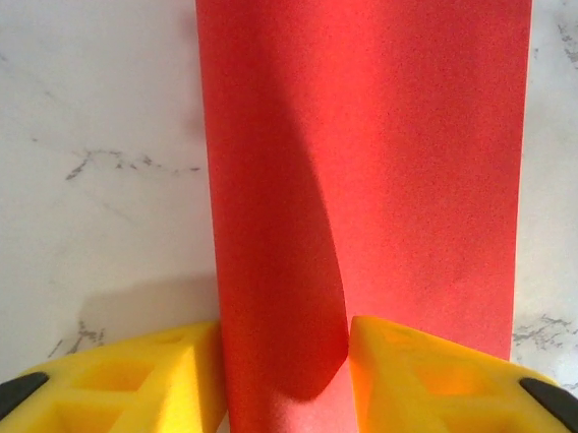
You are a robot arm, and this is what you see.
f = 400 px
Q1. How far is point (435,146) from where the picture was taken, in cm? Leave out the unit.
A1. 9.9

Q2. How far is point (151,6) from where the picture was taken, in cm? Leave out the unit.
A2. 7.1

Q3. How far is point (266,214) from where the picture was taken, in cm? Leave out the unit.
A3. 7.8

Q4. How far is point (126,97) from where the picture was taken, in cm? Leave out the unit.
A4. 7.3

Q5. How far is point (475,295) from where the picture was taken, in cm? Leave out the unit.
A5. 11.4

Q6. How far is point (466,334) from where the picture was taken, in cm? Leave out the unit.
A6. 11.5

